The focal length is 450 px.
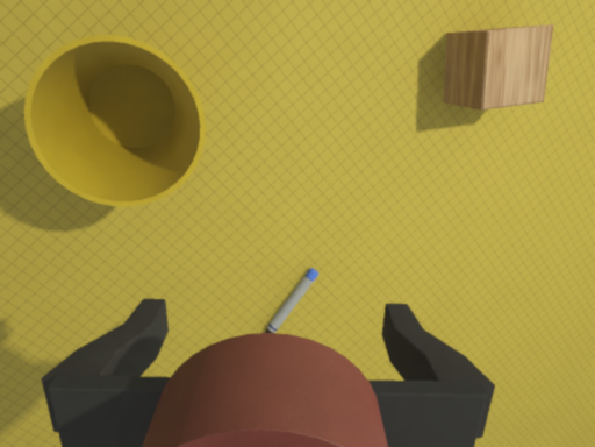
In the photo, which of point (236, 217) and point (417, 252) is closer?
point (236, 217)

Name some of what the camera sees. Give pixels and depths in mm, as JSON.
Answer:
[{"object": "cup", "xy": [114, 120], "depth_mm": 319}, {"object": "block", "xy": [497, 66], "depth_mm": 322}, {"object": "pen", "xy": [292, 300], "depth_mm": 404}]

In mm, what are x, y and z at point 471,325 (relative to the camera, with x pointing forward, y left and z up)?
(481, -187, -110)

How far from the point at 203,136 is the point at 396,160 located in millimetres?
194

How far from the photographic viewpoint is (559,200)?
450mm

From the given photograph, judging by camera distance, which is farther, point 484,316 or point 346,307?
point 484,316

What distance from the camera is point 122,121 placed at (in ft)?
1.052

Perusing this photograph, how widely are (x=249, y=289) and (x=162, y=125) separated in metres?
0.159

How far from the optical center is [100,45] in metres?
0.237

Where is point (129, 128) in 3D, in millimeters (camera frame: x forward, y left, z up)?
(323, 122, 69)

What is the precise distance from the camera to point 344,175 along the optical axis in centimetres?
38.2

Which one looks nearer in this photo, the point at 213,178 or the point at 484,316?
the point at 213,178

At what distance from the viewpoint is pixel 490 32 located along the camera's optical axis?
1.023 feet

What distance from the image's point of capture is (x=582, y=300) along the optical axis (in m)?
0.511

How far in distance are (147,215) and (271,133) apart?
0.118 m

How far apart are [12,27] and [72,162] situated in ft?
0.351

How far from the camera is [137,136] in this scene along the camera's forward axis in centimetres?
32.7

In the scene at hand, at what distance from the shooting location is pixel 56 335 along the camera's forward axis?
0.370 m
